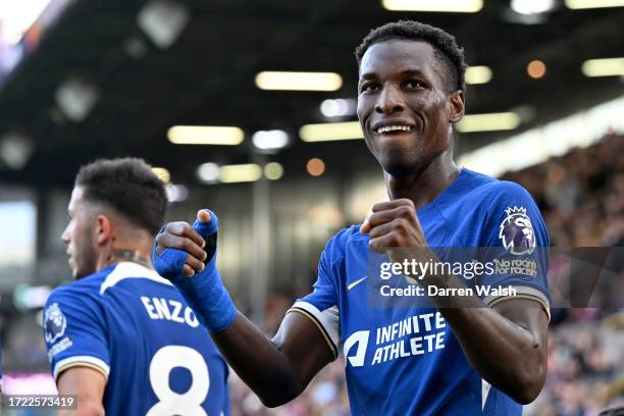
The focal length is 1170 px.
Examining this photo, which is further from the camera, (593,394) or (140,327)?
(593,394)

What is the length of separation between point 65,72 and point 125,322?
758 inches

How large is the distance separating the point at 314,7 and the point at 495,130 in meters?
11.5

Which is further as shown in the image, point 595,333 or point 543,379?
point 595,333

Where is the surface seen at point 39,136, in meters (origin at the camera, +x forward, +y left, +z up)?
(29.83, 6.95, 1.83)

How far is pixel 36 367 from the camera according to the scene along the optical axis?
26.7m

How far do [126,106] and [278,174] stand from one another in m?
9.16

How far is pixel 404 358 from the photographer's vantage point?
10.4 ft

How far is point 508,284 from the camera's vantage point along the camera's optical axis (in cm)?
289

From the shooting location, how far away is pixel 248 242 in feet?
121

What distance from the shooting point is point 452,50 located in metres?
3.38

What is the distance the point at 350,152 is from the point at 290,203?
4.43 metres

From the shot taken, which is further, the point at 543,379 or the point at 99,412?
the point at 99,412

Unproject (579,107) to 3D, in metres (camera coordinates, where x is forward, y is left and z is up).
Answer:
(26.02, -5.94, 2.23)

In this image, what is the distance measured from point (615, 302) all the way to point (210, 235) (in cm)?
152

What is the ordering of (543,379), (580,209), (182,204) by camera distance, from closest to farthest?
(543,379), (580,209), (182,204)

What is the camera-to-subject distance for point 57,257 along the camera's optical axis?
36.7m

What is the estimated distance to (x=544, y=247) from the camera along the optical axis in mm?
3008

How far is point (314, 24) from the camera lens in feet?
64.8

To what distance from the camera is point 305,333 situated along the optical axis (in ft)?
11.5

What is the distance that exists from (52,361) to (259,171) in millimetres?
26802

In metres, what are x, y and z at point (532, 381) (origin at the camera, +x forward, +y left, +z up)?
(2.73, -0.51, -0.41)

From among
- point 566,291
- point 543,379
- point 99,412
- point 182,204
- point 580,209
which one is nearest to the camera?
point 543,379
